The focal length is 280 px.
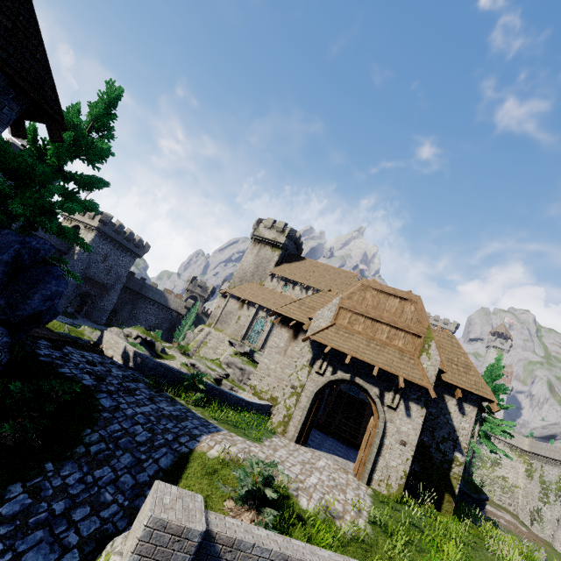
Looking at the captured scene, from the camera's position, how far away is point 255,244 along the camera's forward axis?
4744cm

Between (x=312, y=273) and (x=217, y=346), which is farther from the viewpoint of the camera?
(x=312, y=273)

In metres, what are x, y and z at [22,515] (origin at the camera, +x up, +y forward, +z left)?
(-4.36, 5.20, 4.78)

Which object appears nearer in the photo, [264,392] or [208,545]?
[208,545]

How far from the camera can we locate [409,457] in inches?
476

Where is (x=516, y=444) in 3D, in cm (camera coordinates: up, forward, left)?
(-3743, 6388, -5379)

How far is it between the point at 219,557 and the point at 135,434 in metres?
4.36

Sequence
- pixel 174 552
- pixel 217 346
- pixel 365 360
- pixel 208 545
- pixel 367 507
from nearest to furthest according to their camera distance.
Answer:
pixel 174 552
pixel 208 545
pixel 367 507
pixel 365 360
pixel 217 346

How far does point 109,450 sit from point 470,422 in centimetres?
1625

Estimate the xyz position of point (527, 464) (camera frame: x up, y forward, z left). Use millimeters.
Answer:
(-40652, 62094, -54623)

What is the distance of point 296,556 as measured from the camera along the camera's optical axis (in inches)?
209

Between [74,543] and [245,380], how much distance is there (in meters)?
17.4

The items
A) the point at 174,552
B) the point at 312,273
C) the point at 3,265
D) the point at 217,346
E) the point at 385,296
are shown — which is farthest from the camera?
the point at 312,273

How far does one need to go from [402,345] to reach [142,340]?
2261 centimetres

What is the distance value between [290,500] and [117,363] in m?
8.95

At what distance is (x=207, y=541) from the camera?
4.90 metres

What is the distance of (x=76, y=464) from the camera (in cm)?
649

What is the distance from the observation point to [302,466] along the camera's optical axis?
34.2 feet

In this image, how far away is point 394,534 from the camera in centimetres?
852

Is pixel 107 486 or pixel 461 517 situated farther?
pixel 461 517

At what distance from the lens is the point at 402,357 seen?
13508 millimetres

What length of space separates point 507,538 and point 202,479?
17.0 metres

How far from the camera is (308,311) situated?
1892 cm
